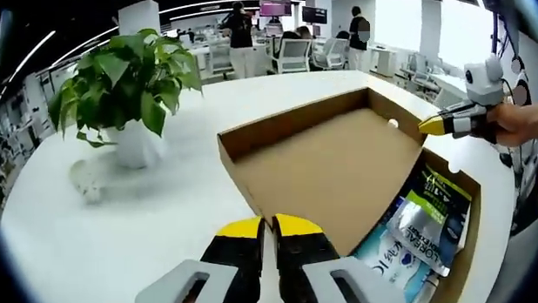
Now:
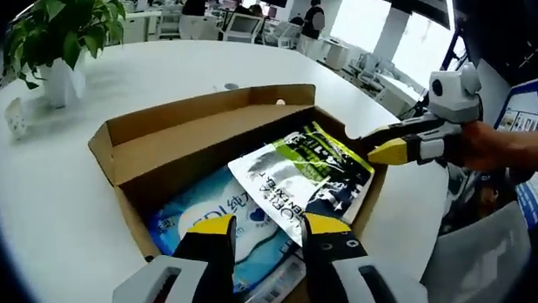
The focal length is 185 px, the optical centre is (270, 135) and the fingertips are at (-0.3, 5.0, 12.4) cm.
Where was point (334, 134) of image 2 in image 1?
[442, 172]
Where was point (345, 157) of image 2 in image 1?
[453, 192]
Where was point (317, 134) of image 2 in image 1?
[432, 177]
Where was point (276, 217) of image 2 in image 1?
[423, 257]
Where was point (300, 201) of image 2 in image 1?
[435, 240]
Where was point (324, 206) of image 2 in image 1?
[447, 239]
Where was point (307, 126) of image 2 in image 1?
[424, 171]
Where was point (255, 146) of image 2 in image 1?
[396, 203]
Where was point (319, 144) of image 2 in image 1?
[435, 187]
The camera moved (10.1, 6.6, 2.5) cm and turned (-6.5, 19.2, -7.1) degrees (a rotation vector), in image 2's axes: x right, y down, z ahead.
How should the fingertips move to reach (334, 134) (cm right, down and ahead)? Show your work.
Match in image 1: (442, 172)
Lens distortion: too large to triangulate
Depth by eye: about 28.2 cm
Right of the camera: about 10.3 cm
Down from the camera: about -0.2 cm
From the fingertips = (right, down, depth) - fingertips = (10.3, -0.2, 28.2) - (-0.3, 5.0, 12.4) = (10.6, -5.2, 15.8) cm
Between the fingers? no
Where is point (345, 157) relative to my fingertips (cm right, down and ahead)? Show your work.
Match in image 1: (453, 192)
Lens distortion: too large to triangulate
Depth by eye: about 23.6 cm
Right of the camera: about 10.2 cm
Down from the camera: about 2.9 cm
From the fingertips = (right, down, depth) - fingertips = (10.2, 2.9, 23.6) - (-0.3, 5.0, 12.4) = (10.5, -2.1, 11.2) cm
Between the fingers? no
